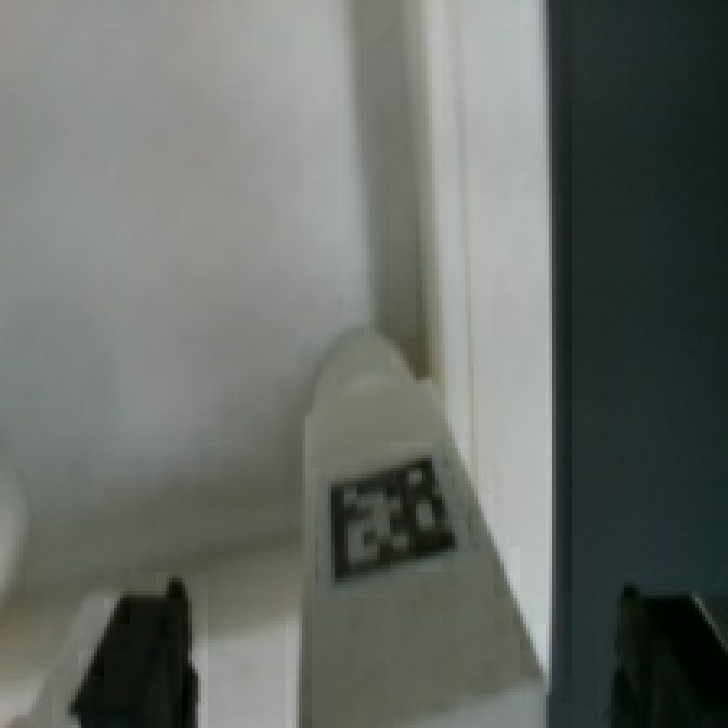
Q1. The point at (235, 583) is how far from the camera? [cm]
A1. Approx. 14.0 cm

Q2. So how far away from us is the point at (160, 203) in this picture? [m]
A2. Approx. 0.135 m

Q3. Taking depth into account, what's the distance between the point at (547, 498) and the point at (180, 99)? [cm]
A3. Approx. 11.1 cm

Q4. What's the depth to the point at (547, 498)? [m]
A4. Approx. 0.133 m

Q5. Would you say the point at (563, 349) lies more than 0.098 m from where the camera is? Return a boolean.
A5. True

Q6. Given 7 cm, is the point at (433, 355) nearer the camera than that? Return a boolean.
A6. False

